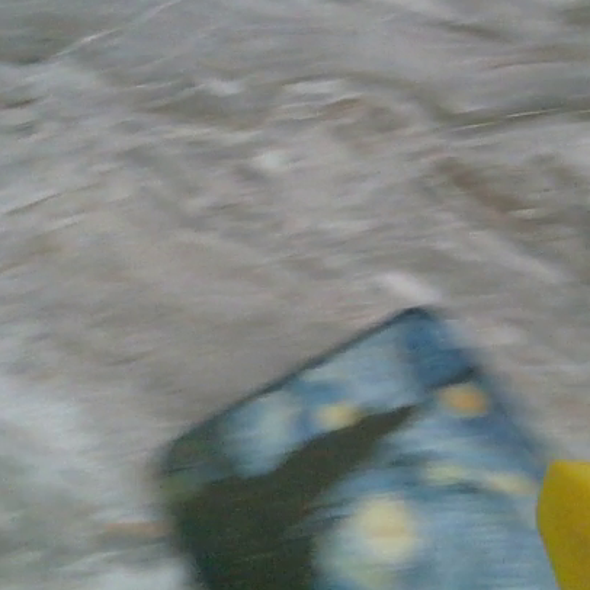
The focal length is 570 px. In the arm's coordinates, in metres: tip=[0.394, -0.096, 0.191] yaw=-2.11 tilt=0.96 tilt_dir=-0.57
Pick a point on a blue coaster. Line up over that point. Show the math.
Blue coaster: at (387, 512)
Where the gripper would land: (240, 545)
Error right in the image: about 0.049 m
Error up in the image: about 0.010 m
Image right, in the arm's axes = (cos(yaw), sin(yaw)) = (cos(-2.11), sin(-2.11)) = (-0.513, -0.858)
Image up, in the arm's axes = (-sin(yaw), cos(yaw)) = (0.858, -0.513)
Move = error right * image right + error up * image up = 0.049 * (-0.513, -0.858) + 0.010 * (0.858, -0.513) = (-0.017, -0.047) m
New position = tip + move = (0.394, -0.096) + (-0.017, -0.047) = (0.377, -0.143) m
Length of the move = sqrt((-0.017)^2 + (-0.047)^2) = 0.050 m
Lined up to begin with (within 0.02 m)? 0.050 >= 0.02, so no
